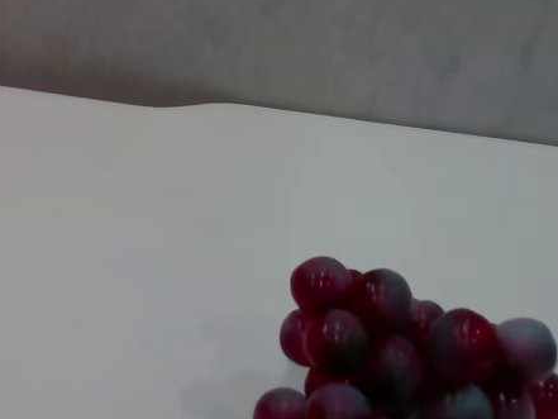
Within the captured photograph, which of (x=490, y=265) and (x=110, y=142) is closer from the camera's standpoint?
(x=490, y=265)

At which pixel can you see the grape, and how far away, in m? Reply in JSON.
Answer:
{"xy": [411, 401], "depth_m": 0.222}

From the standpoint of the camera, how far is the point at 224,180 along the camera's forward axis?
1.359 ft

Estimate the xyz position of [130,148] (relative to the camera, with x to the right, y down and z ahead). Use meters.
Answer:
(-0.084, -0.035, 0.432)

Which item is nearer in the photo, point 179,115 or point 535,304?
point 535,304

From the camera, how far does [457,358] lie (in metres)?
0.21

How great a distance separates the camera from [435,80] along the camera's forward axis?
49.1cm

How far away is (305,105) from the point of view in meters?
0.51

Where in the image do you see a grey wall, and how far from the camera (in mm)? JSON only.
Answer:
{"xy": [234, 4], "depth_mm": 477}

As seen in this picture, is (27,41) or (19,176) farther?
(27,41)

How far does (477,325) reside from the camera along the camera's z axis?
21.7 cm

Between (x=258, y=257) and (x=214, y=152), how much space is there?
106 millimetres

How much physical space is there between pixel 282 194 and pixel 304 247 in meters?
0.05

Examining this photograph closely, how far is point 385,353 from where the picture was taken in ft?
0.73

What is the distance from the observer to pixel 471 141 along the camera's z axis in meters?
0.49

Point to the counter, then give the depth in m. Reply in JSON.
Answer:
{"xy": [57, 293], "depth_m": 0.315}

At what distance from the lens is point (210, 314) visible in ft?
1.04

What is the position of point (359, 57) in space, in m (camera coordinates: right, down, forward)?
(0.051, -0.096, 0.488)

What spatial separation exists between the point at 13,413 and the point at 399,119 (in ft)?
1.08

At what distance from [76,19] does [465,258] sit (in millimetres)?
289
